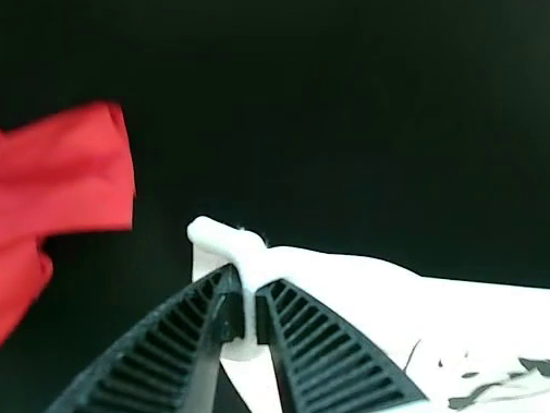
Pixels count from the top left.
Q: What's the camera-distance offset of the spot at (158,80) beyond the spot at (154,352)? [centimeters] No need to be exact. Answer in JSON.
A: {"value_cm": 20}
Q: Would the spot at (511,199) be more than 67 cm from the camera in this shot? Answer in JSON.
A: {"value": false}
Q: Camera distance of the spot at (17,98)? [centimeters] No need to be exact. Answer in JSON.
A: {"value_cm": 29}
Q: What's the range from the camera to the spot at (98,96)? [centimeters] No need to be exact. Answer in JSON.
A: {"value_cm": 30}
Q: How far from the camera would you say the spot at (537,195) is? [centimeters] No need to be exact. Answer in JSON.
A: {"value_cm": 31}
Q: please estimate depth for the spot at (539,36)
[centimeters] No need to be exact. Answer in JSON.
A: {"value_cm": 33}
